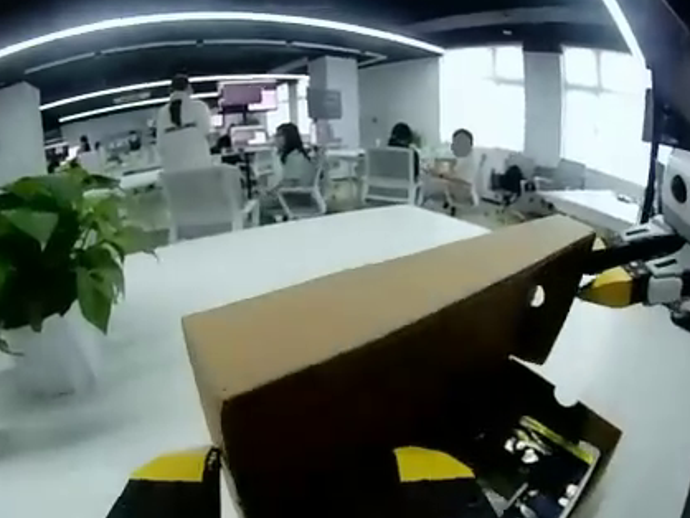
The spot at pixel (522, 136) closer than the spot at pixel (370, 200)?
No
What's the depth to the spot at pixel (114, 94)?
16.1 feet
distance from camera to the spot at pixel (240, 208)?
7.0 feet
If you stretched a string from the spot at pixel (426, 122) straight to the spot at pixel (454, 175), how long would it be?
9.2 feet
Which one is more distant from the lens: the spot at pixel (426, 122) or the spot at pixel (326, 132)?
The spot at pixel (426, 122)
